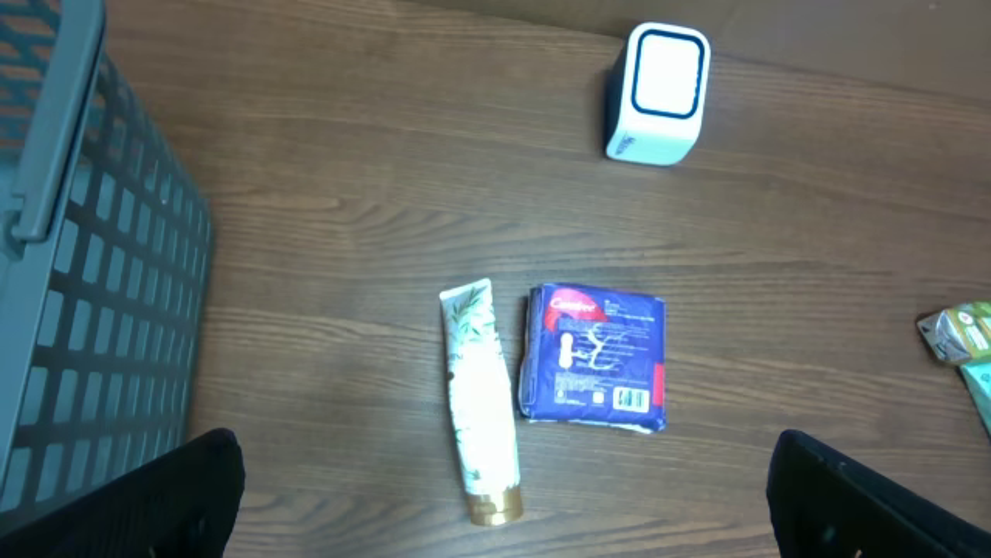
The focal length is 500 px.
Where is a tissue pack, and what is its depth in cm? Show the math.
Location: (593, 358)
Opposite edges: (526, 349), (663, 364)
Apparent size = sqrt((663 - 526)^2 + (364 - 349)^2) = 138 px
Actual size: about 12.6 cm
Depth = focal length * actual size / apparent size = 500 * 12.6 / 138 = 45.7 cm
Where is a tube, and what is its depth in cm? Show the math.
Location: (480, 389)
Opposite edges: (467, 286), (495, 524)
Apparent size = sqrt((495 - 467)^2 + (524 - 286)^2) = 240 px
Actual size: about 20.9 cm
Depth = focal length * actual size / apparent size = 500 * 20.9 / 240 = 43.5 cm
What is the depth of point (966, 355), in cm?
52.8
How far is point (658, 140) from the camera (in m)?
0.523
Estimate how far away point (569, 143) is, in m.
0.565
